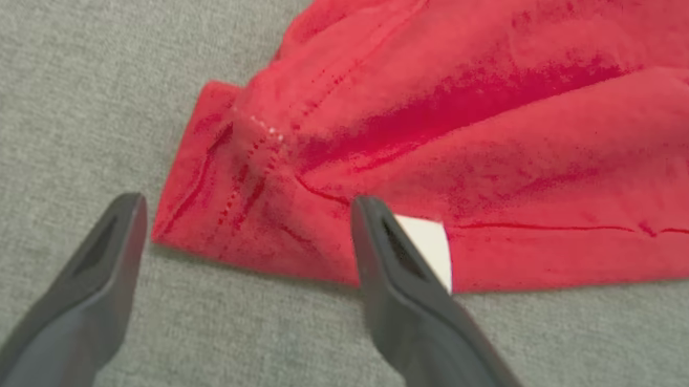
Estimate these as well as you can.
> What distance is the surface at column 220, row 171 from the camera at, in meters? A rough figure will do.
Roughly 0.12 meters from the viewpoint.
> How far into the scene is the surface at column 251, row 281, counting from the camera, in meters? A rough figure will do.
Maybe 0.14 meters.
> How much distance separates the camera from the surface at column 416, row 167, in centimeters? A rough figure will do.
About 15 centimeters.
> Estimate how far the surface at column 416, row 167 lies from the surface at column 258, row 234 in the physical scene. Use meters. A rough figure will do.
The distance is about 0.05 meters.
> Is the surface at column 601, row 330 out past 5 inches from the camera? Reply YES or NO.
YES.
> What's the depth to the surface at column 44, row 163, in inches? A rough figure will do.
5 inches.
